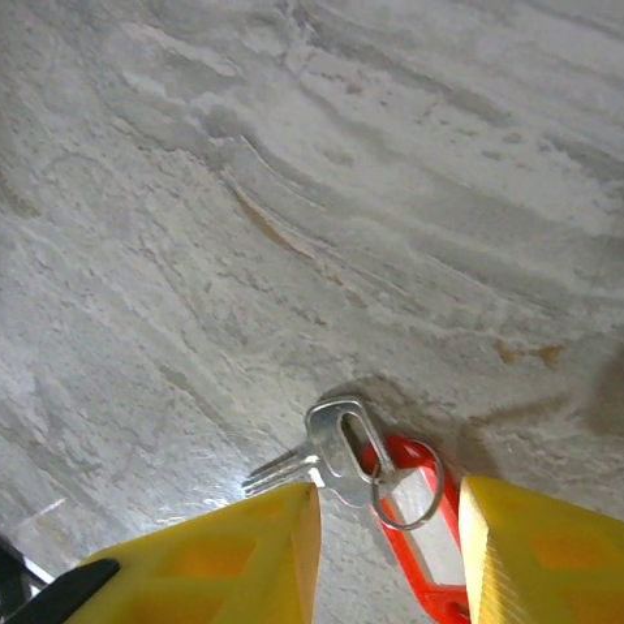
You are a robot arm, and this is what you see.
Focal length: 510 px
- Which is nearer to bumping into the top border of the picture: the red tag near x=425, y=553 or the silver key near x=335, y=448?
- the silver key
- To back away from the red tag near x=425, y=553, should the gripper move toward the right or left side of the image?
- left
